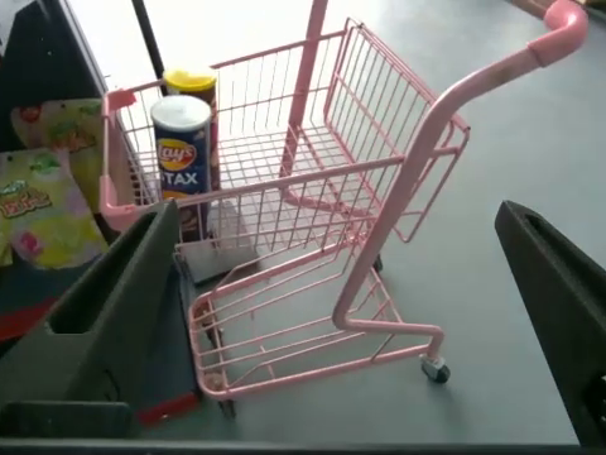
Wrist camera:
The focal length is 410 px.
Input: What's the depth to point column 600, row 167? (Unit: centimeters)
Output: 166.5 cm
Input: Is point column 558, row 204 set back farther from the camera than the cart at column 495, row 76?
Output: yes
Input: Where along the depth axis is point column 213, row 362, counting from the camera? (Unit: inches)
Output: 42.2 in
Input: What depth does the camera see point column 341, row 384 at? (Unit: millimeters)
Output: 1098 mm
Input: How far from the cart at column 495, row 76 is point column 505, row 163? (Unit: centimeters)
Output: 137.6 cm
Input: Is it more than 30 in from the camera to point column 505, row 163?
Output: yes
